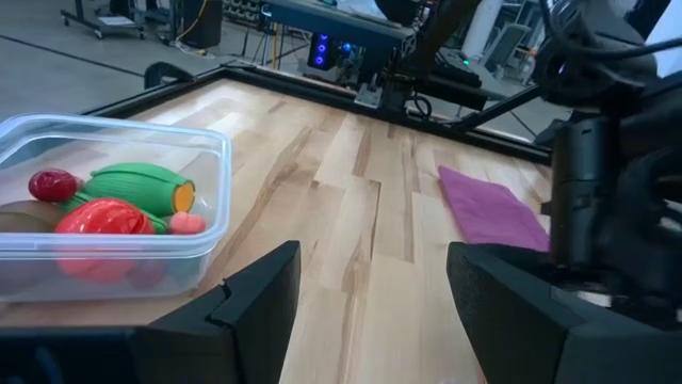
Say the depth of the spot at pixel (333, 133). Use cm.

About 52.0 cm.

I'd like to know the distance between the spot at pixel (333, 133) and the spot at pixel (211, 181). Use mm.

~226 mm

